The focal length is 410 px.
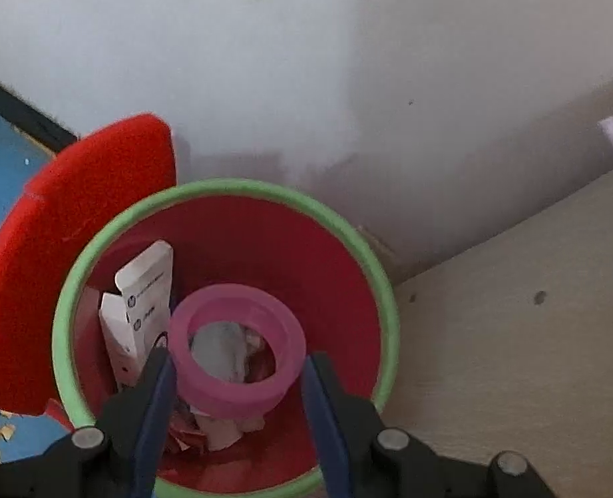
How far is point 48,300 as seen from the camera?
276 millimetres

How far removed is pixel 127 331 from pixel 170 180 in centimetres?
15.5

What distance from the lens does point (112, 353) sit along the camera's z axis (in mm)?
323

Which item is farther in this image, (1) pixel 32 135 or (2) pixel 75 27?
(1) pixel 32 135

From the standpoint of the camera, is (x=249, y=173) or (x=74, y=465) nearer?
(x=74, y=465)

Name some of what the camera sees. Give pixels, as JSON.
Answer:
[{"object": "pink plastic ring", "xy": [236, 349]}]

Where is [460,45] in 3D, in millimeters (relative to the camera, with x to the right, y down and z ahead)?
(133, -164, 290)

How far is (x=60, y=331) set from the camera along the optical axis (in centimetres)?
22.6

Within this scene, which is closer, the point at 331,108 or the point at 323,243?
the point at 323,243

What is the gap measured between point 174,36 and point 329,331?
359 mm

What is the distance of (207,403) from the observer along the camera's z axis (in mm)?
113

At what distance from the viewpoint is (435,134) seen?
1.227ft

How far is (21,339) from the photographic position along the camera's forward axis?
0.247 meters

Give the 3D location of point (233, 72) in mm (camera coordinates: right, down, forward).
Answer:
(-74, -194, 411)

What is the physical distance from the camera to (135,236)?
306 millimetres

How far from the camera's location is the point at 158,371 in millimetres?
101

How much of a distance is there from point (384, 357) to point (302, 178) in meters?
0.278

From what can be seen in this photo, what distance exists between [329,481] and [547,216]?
1.158 ft
